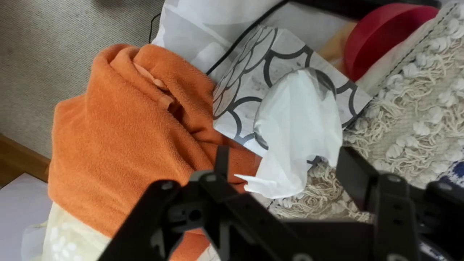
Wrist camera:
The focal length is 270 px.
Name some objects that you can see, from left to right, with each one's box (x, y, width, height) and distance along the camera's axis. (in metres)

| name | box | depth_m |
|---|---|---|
| cream dotted fabric | [42, 203, 67, 58] | 0.439 |
| orange towel | [49, 45, 209, 215] | 0.325 |
| patterned tissue box | [213, 26, 159, 130] | 0.231 |
| white tissue | [235, 69, 107, 129] | 0.212 |
| red bowl | [344, 3, 95, 78] | 0.298 |

